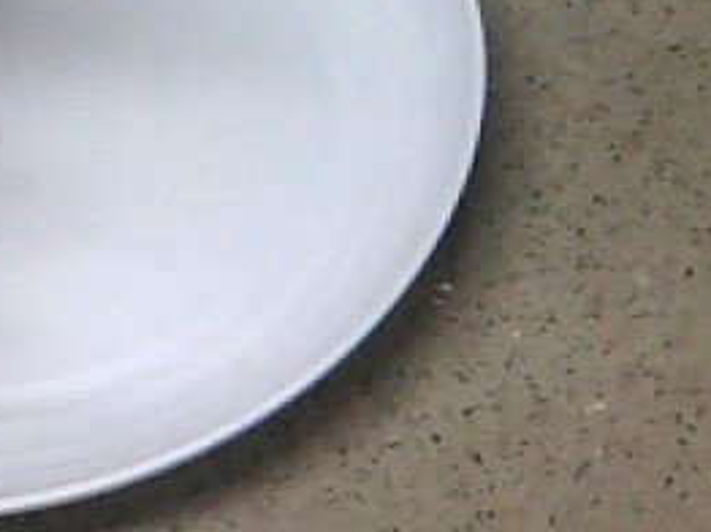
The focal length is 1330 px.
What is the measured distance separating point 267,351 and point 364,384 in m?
0.03

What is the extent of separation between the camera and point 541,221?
12.78 inches

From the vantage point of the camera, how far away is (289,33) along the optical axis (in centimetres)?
34.6

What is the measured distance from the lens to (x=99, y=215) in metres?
0.32

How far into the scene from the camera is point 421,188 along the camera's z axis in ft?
0.99

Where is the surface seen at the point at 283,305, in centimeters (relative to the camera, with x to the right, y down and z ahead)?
(-1.6, 0.9, 30.3)

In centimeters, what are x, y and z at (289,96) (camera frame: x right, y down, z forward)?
(-1.7, -4.3, 33.7)

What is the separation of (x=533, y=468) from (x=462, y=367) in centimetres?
2.9

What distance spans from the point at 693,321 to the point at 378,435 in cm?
7.9

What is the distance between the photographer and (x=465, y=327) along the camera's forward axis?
12.19 inches

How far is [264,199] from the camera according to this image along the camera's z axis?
322mm

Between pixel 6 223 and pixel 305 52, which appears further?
pixel 305 52

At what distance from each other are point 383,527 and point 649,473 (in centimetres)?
6.0

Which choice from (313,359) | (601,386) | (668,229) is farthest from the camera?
(668,229)

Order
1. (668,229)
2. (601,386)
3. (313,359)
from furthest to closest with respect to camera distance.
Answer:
(668,229), (601,386), (313,359)

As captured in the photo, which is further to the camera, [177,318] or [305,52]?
[305,52]

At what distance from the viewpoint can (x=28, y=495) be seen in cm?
25.4

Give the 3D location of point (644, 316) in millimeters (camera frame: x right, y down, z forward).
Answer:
(68, 12, 310)

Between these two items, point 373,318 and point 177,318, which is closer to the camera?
point 373,318

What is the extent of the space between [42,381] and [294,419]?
0.185 ft

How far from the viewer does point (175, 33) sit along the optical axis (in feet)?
1.14

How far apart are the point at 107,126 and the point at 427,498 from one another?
12.4 centimetres

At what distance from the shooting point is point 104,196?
1.060 feet
